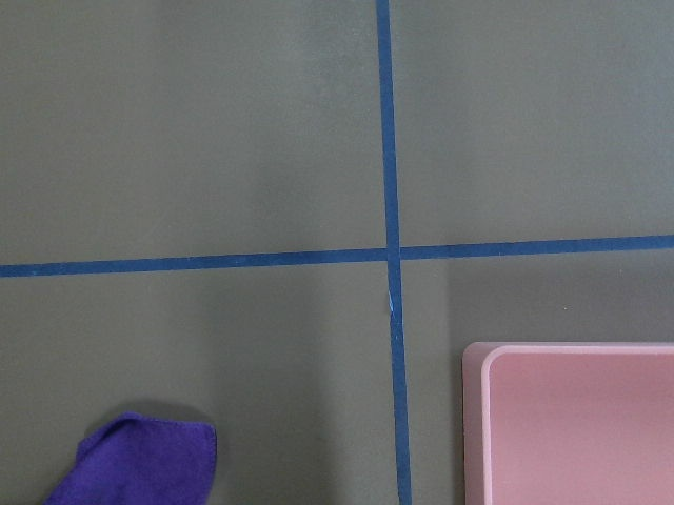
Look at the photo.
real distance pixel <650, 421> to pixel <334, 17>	15.5 inches.
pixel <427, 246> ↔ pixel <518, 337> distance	3.8 inches.
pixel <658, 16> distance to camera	15.0 inches.
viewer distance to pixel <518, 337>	14.6 inches.
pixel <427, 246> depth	15.0 inches.
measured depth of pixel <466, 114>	15.2 inches.
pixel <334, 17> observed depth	15.7 inches.
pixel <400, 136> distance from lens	15.3 inches.
